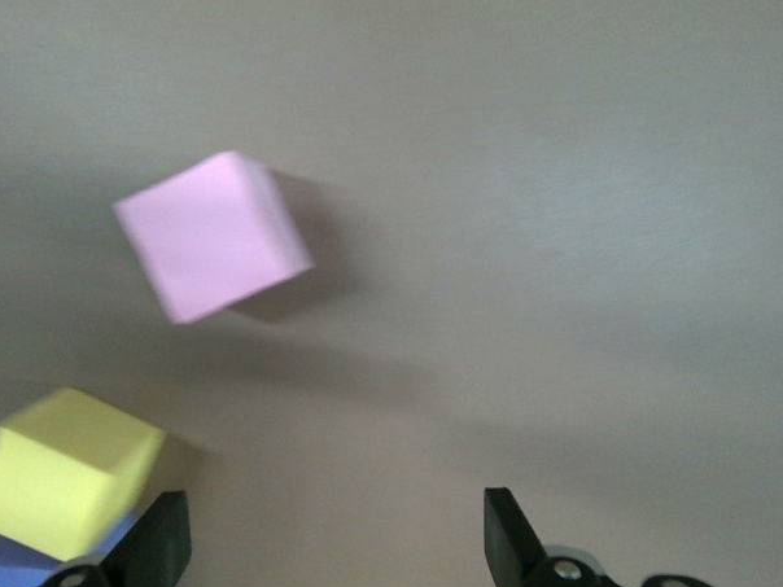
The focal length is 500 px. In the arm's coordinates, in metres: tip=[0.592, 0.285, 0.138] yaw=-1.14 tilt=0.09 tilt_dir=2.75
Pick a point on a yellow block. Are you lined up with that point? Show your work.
Yellow block: at (64, 474)
Spot straight below the gripper: (366, 371)
Gap right in the image ≈ -0.152 m
Gap up in the image ≈ -0.037 m
Image right, in the arm's axes = (cos(yaw), sin(yaw)) = (cos(-1.14), sin(-1.14)) = (0.418, -0.909)
Image up, in the arm's axes = (-sin(yaw), cos(yaw)) = (0.909, 0.418)
Move = gap right * image right + gap up * image up = -0.152 * (0.418, -0.909) + (-0.037) * (0.909, 0.418) = (-0.097, 0.123) m
Target = tip + move = (0.592, 0.285) + (-0.097, 0.123) = (0.495, 0.408) m
Length of the move = sqrt((-0.097)^2 + 0.123^2) = 0.157 m
Lined up (within 0.02 m)? 0.157 >= 0.02, so no
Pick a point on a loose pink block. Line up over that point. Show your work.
Loose pink block: at (213, 253)
Spot straight below the gripper: (366, 371)
Gap right in the image ≈ -0.066 m
Gap up in the image ≈ 0.075 m
Image right, in the arm's axes = (cos(yaw), sin(yaw)) = (cos(-1.14), sin(-1.14)) = (0.418, -0.909)
Image up, in the arm's axes = (-sin(yaw), cos(yaw)) = (0.909, 0.418)
Move = gap right * image right + gap up * image up = -0.066 * (0.418, -0.909) + 0.075 * (0.909, 0.418) = (0.041, 0.091) m
Target = tip + move = (0.592, 0.285) + (0.041, 0.091) = (0.633, 0.376) m
Length of the move = sqrt(0.041^2 + 0.091^2) = 0.100 m
Lined up to begin with (within 0.02 m)? 0.100 >= 0.02, so no
